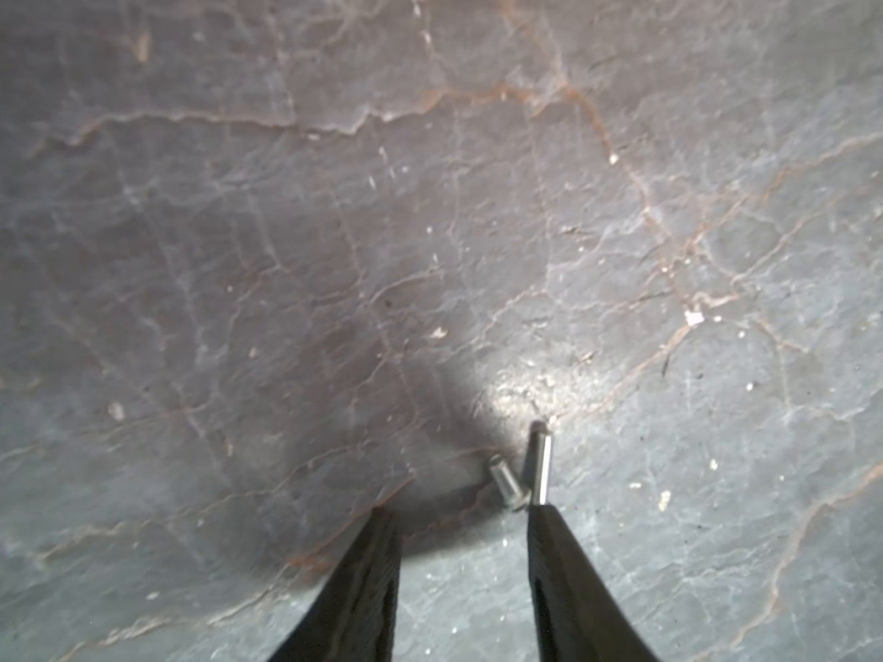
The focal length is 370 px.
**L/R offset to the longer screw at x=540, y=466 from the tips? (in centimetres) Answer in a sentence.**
Taken left-right from the claw, the longer screw at x=540, y=466 is located 2.3cm right.

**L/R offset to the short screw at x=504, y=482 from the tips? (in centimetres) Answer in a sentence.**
Taken left-right from the claw, the short screw at x=504, y=482 is located 1.3cm right.

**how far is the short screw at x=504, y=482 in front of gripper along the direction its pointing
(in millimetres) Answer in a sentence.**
The remaining forward travel before the fingers are even with the short screw at x=504, y=482 is 10mm.

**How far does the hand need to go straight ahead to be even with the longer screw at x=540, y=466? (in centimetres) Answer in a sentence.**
The approach-axis offset between the TCP and the longer screw at x=540, y=466 is 1.2cm.

